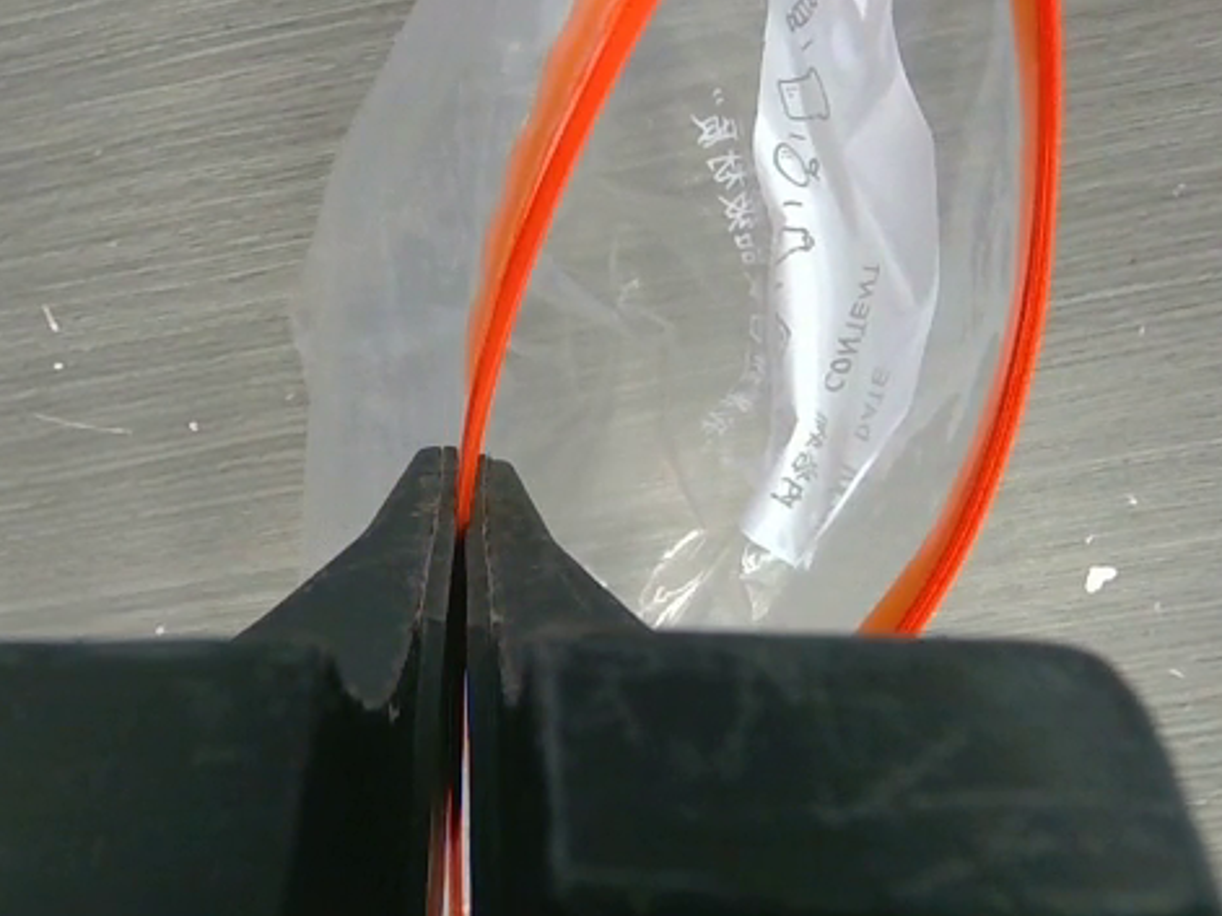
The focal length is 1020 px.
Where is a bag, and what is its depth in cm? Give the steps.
Location: (696, 169)
Endpoints: (336, 168), (1054, 182)
Apparent size = √((1054 − 336)² + (182 − 168)²) = 718 px
Actual size ≈ 24.3 cm
Depth = focal length × actual size ÷ apparent size = 1020 × 24.3 ÷ 718 = 34.5 cm
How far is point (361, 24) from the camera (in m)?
0.363
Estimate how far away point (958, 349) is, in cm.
33.8
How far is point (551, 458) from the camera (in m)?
0.340
